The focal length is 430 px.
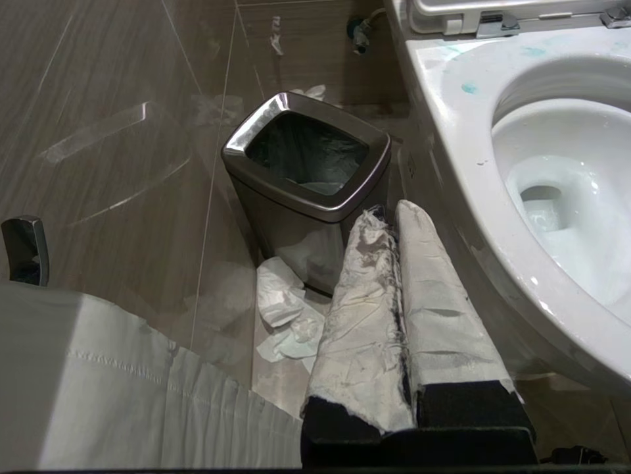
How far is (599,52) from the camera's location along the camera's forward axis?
510 millimetres

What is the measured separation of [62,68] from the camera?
34.2 cm

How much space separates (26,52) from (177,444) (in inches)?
10.86

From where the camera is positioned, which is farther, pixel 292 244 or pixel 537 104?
pixel 292 244

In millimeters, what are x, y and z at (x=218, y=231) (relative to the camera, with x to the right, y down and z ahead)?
(-146, -8, 670)

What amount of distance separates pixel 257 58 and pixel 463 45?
25.42 inches

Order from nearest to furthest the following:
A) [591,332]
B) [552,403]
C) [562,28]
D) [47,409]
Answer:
[47,409]
[591,332]
[562,28]
[552,403]

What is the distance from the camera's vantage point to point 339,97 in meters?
1.12

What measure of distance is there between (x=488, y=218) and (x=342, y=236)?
265 mm

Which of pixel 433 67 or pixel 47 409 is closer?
pixel 47 409

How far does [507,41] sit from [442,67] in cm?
9.7

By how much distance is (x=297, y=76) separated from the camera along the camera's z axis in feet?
3.58

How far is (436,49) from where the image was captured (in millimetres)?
548

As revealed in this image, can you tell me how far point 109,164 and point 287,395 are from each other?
0.49 m

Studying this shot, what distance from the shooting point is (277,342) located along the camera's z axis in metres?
0.78

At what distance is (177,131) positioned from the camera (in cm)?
55.9

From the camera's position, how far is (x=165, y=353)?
23.0cm

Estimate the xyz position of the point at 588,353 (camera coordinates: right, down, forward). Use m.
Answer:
(0.223, 0.095, 0.327)

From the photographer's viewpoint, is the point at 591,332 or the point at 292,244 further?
the point at 292,244

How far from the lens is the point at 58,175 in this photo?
1.049 ft

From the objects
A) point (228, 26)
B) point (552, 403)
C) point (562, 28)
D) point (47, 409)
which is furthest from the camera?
point (228, 26)

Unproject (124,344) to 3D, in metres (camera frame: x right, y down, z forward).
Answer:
(-0.082, 0.047, 0.191)

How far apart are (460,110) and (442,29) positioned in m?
0.13
